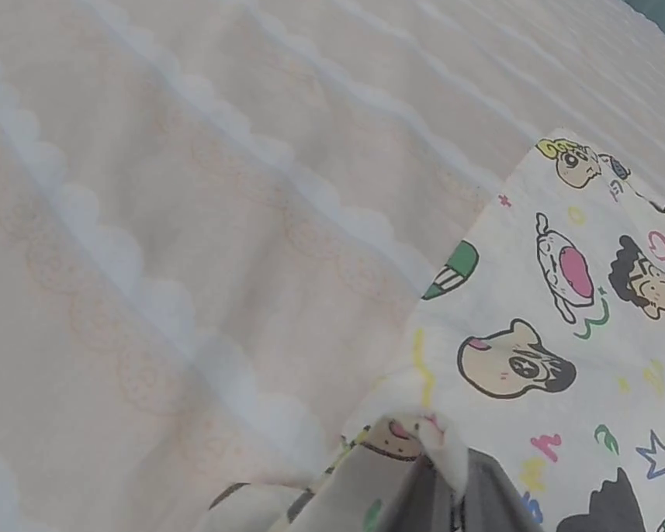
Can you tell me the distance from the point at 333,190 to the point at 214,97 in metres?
0.079

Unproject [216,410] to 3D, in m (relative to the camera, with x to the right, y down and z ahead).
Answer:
(-0.037, 0.044, 0.123)

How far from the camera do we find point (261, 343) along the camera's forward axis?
0.137m

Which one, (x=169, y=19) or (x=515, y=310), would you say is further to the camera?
(x=169, y=19)

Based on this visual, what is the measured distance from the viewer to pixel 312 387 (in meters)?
0.132

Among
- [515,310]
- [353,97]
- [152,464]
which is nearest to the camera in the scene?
[152,464]

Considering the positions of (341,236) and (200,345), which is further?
(341,236)

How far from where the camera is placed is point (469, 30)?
0.994 feet

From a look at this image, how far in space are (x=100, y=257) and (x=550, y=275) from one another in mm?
185

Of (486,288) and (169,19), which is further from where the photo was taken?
(169,19)

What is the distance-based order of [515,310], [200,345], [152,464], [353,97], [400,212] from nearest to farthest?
[152,464] < [200,345] < [515,310] < [400,212] < [353,97]

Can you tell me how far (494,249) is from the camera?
17.4 centimetres

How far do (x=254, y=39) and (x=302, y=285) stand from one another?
0.533ft

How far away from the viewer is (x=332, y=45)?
239 mm

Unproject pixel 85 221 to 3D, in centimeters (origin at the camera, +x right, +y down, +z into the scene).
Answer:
(-9.3, -1.5, 14.7)

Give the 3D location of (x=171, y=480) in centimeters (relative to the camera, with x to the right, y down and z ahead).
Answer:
(-4.9, 6.0, 11.0)

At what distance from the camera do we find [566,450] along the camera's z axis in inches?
4.35

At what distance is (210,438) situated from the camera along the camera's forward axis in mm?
118

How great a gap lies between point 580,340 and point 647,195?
0.459 feet

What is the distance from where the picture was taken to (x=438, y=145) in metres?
0.207

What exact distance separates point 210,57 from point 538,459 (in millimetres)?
239

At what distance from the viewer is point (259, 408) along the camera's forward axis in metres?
0.126

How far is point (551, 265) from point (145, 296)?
0.170 meters
